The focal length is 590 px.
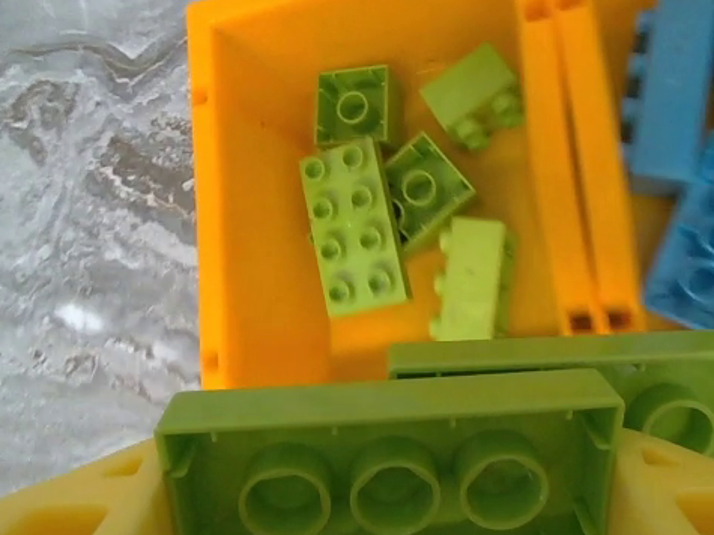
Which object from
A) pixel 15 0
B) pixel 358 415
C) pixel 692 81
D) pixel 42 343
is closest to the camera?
pixel 358 415

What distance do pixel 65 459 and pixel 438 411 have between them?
0.293 metres

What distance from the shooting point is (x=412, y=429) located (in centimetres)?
8.1

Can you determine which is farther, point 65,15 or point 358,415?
point 65,15

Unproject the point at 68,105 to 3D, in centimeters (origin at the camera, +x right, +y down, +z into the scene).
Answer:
(-16.0, -9.0, 32.7)

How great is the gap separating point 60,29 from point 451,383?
0.346m

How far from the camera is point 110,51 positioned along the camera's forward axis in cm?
32.0

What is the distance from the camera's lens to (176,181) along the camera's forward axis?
0.973 ft

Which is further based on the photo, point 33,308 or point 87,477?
point 33,308

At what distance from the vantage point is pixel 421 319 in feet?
0.793

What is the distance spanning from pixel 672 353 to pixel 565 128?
0.084 meters

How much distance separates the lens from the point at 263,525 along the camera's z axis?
3.25 inches

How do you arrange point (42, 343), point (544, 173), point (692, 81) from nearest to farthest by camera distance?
point (544, 173)
point (692, 81)
point (42, 343)

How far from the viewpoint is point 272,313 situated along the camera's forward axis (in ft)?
0.705

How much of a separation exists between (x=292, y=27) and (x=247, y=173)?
53 millimetres

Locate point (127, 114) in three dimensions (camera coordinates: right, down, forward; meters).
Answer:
(-0.121, -0.081, 0.312)

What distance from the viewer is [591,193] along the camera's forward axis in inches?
5.88

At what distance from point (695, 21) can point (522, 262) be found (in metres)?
0.101

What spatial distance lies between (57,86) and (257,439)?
1.050 ft

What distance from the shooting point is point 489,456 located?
7.8 cm

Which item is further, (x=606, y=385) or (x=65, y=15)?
(x=65, y=15)

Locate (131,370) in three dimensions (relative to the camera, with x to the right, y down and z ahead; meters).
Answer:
(-0.112, 0.051, 0.298)

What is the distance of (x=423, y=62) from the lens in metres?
0.231
